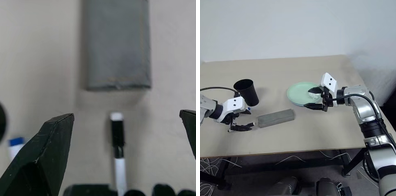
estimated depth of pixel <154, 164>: 0.15 metres.
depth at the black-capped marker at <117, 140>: 0.15 metres.
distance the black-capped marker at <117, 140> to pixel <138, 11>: 0.12 metres.
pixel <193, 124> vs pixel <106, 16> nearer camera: Pixel <193, 124>.
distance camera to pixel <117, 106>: 0.16 metres.
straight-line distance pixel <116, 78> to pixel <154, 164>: 0.09 metres.
